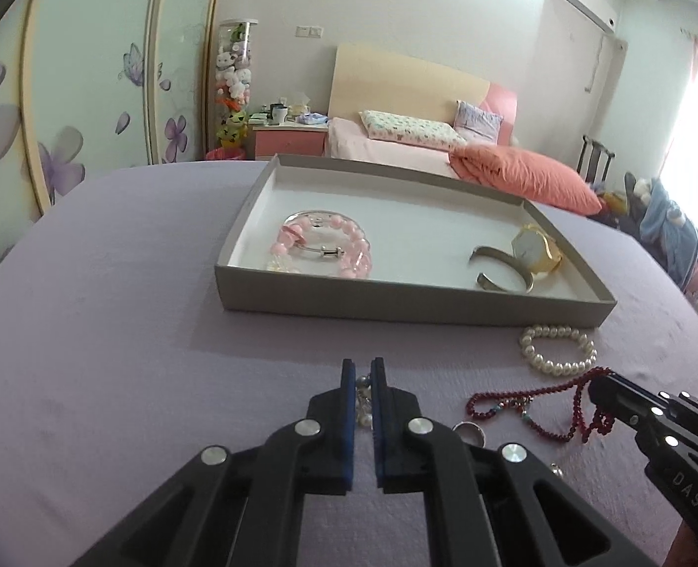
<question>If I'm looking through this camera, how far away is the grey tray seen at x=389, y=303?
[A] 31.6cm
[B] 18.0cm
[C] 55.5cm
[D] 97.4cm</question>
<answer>B</answer>
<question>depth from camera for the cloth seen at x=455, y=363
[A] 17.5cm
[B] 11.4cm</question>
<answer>A</answer>
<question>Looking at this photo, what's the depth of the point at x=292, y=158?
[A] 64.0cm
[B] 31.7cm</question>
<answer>B</answer>
